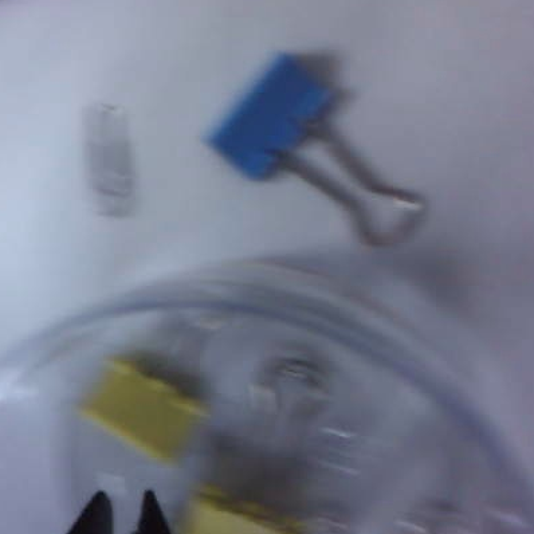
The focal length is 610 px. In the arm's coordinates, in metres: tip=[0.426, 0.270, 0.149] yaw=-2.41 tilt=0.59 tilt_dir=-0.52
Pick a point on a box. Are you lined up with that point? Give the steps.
Box: at (219, 427)
Where the gripper would land: (196, 420)
Gap right in the picture ≈ 0.005 m
Gap up in the picture ≈ -0.002 m
Picture right, in the arm's axes = (cos(yaw), sin(yaw)) = (cos(-2.41), sin(-2.41)) = (-0.744, -0.668)
Picture up, in the arm's axes = (-sin(yaw), cos(yaw)) = (0.668, -0.744)
Move = gap right × picture right + gap up × picture up = 0.005 × (-0.744, -0.668) + (-0.002) × (0.668, -0.744) = (-0.005, -0.002) m
Target = tip + move = (0.426, 0.270) + (-0.005, -0.002) = (0.421, 0.268) m
Length of the move = √((-0.005)² + (-0.002)²) = 0.005 m
Lined up (within 0.02 m)? 0.005 < 0.02, so yes
